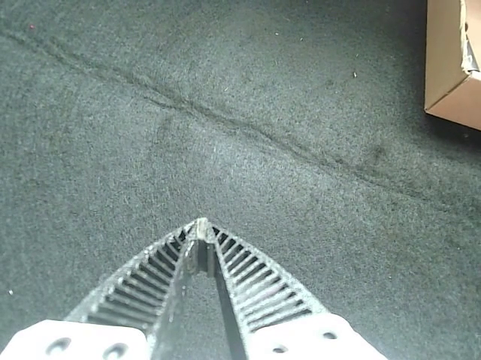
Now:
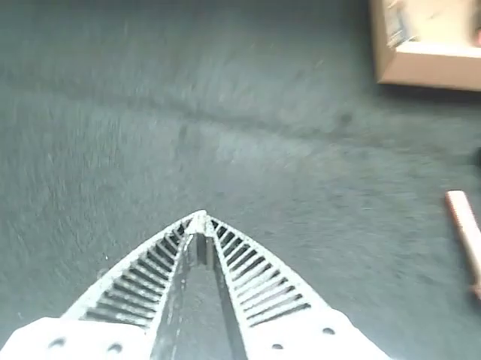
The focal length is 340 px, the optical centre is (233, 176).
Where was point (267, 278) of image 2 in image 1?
on the gripper
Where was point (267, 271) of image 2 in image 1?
on the gripper
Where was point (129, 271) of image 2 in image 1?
on the gripper
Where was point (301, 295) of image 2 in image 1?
on the gripper
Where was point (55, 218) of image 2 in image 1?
out of view
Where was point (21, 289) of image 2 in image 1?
out of view
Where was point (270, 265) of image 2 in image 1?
on the gripper
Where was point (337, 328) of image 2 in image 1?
on the gripper
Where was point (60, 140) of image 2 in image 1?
out of view
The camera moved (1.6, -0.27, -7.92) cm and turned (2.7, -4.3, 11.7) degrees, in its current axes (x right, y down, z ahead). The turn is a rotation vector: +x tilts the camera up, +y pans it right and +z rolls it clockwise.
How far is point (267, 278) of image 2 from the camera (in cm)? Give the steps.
Match in image 1: it moves with the camera, so can't triangulate
Depth ≈ 9.4 cm
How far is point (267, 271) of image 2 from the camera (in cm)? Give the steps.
Match in image 1: it moves with the camera, so can't triangulate
Depth ≈ 9.6 cm
